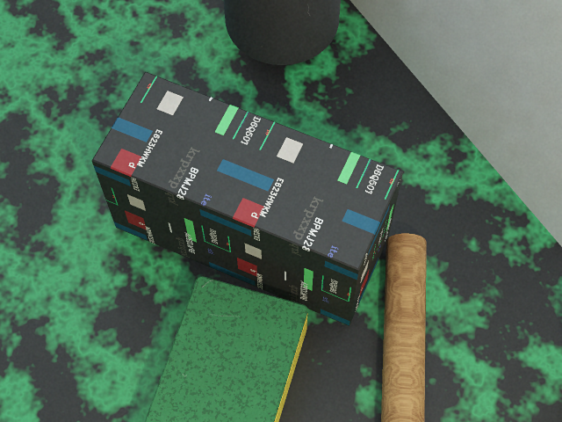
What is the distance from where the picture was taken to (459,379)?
608mm

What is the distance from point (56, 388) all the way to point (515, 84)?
32.6cm

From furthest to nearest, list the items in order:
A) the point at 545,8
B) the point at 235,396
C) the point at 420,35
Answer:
the point at 420,35
the point at 235,396
the point at 545,8

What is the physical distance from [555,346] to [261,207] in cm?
20.6

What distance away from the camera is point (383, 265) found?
640 mm

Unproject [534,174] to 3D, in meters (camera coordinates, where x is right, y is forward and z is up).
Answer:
(0.157, 0.626, 0.023)

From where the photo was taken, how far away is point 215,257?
618mm

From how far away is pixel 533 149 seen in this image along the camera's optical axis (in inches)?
24.03

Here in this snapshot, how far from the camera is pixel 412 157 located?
673 millimetres

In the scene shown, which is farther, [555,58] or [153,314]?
[153,314]

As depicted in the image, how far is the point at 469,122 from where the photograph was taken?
2.185 ft

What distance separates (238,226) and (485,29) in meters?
0.184

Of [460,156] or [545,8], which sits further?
[460,156]

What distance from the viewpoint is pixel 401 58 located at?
2.311ft

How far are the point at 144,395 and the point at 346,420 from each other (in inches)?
4.78

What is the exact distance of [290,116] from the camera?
0.687 meters

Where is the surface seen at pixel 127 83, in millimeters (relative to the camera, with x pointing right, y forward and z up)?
(-106, 699, 88)

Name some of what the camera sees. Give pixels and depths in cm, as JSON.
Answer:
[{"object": "box", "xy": [248, 196], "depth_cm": 55.8}]
